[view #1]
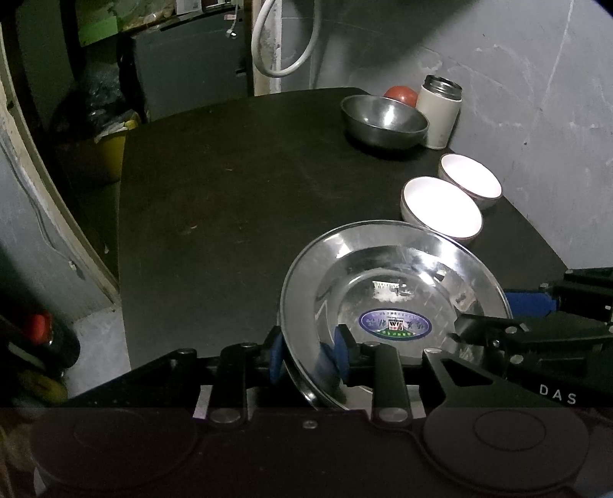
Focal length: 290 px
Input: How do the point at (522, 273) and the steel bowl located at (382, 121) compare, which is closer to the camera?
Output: the point at (522, 273)
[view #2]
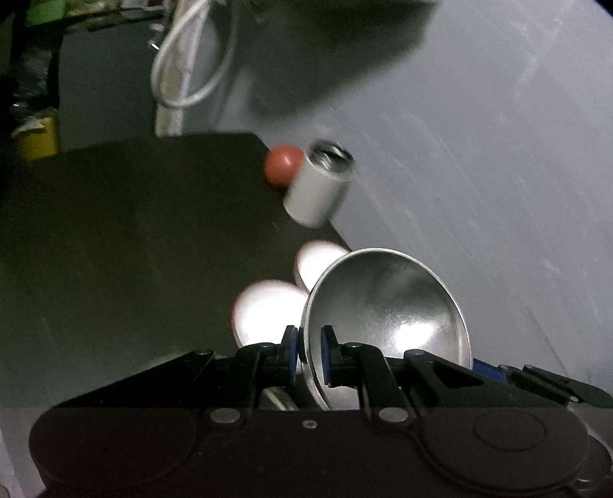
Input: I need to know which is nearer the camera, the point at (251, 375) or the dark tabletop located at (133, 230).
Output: the point at (251, 375)
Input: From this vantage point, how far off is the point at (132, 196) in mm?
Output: 301 millimeters
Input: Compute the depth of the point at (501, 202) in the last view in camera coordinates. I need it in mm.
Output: 241 millimeters
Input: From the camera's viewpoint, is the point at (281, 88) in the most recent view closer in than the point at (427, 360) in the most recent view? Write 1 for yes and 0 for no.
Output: 0
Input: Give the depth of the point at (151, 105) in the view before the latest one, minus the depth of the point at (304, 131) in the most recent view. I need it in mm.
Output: 402 millimeters
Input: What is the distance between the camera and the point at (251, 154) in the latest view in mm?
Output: 476 millimeters
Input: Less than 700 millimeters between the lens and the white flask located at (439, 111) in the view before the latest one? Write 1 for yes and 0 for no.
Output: 1
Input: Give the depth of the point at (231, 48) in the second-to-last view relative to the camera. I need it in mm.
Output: 791 millimeters
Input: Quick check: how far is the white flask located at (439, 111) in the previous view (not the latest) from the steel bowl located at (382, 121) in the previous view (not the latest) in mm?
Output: 88 millimeters
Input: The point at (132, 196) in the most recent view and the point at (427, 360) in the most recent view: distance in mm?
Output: 361 millimeters
